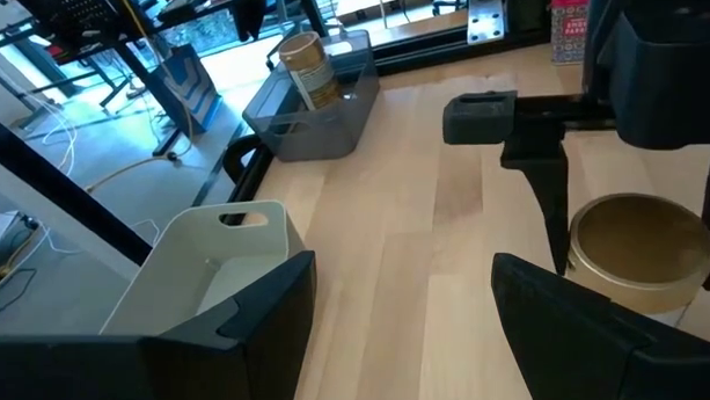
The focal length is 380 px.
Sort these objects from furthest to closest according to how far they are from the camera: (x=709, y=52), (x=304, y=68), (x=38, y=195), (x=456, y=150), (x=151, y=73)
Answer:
(x=151, y=73) > (x=38, y=195) > (x=304, y=68) > (x=456, y=150) > (x=709, y=52)

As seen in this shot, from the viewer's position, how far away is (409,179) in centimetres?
42.2

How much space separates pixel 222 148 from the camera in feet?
8.134

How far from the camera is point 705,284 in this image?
18.5 centimetres

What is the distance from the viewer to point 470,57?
543 millimetres

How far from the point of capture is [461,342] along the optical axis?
0.283 meters

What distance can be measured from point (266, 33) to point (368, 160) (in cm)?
300.0

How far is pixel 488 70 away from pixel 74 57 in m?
2.444

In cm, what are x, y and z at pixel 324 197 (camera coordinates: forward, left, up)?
(45.0, 3.6, 0.3)

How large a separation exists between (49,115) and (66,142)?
0.716 meters

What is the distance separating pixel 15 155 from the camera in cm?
119.7

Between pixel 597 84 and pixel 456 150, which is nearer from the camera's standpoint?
pixel 597 84

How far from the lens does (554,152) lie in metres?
0.175

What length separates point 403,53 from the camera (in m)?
0.607

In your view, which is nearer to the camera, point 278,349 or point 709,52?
point 278,349

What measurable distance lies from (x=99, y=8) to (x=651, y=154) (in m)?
2.358

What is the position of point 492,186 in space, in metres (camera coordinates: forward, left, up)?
(0.374, -0.138, 0.014)

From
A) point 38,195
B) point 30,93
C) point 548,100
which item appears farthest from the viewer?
point 30,93

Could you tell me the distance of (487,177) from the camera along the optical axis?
1.257ft

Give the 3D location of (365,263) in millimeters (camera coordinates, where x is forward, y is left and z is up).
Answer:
(364, -10, -62)

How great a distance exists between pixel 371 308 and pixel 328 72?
317 millimetres

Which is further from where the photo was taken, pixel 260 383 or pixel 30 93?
pixel 30 93

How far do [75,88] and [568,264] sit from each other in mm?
4693
